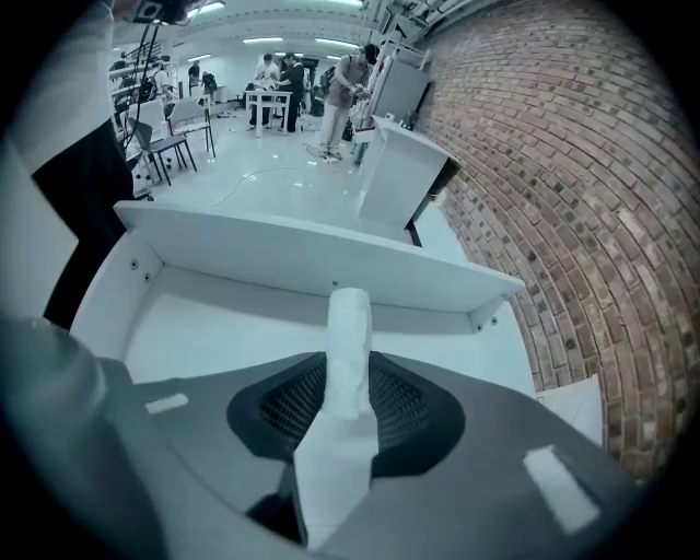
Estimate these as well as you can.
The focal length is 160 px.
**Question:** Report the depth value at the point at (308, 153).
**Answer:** Approximately 204.0 cm.

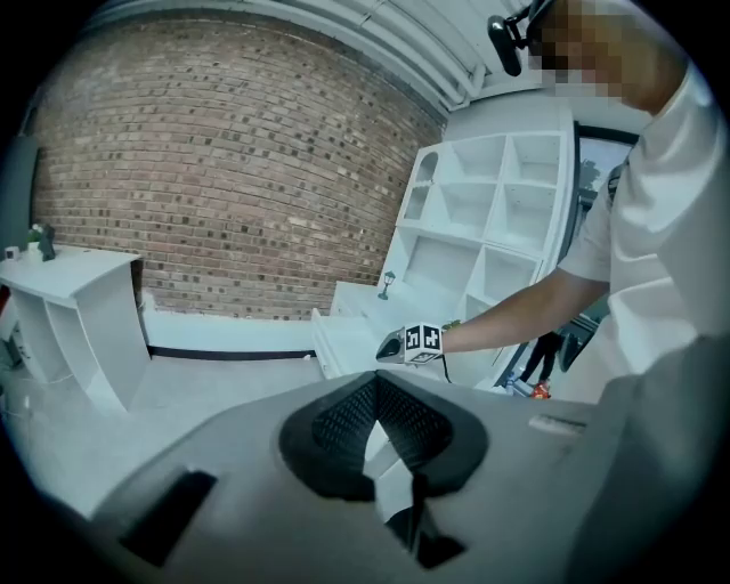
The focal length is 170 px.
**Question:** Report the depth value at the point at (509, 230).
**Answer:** Approximately 81.6 cm.

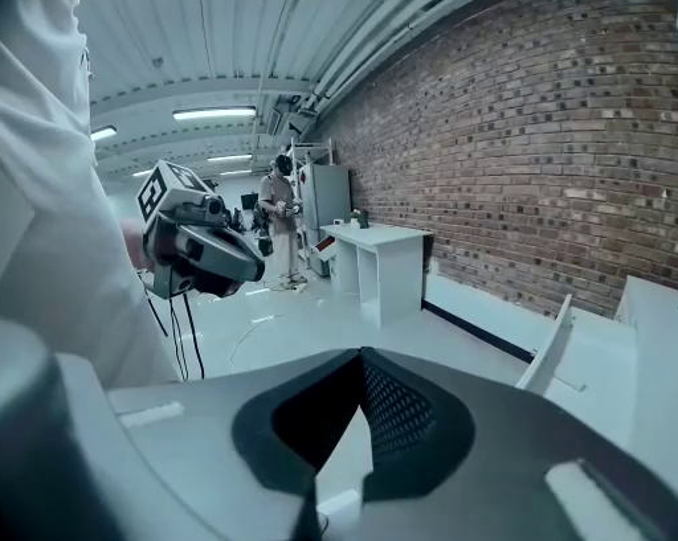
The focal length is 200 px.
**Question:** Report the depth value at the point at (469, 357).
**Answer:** Approximately 116.6 cm.

